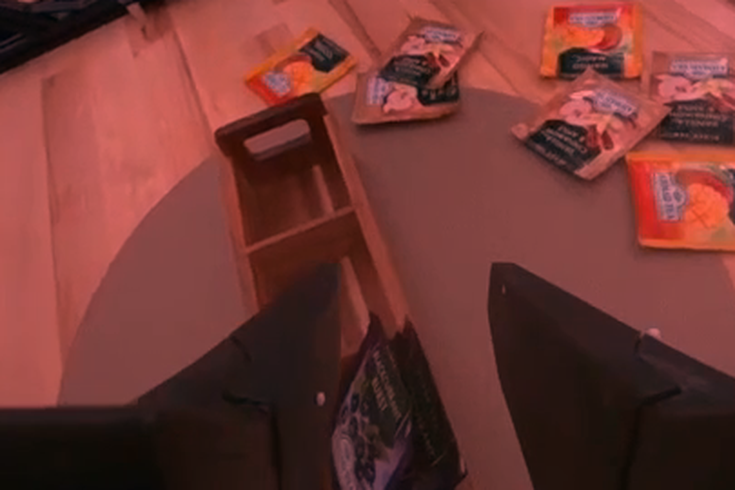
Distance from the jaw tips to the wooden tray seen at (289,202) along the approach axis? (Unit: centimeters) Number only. 26.0
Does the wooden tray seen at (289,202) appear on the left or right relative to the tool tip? left
